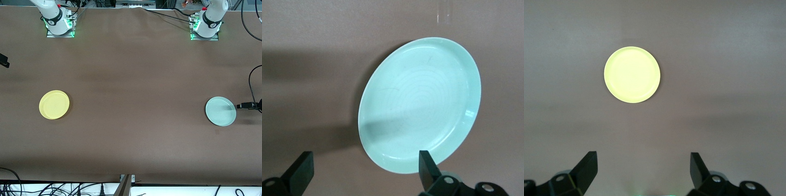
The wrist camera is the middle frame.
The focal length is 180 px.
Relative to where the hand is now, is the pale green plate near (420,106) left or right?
Right.

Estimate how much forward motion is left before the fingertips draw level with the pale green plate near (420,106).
8.5 cm.

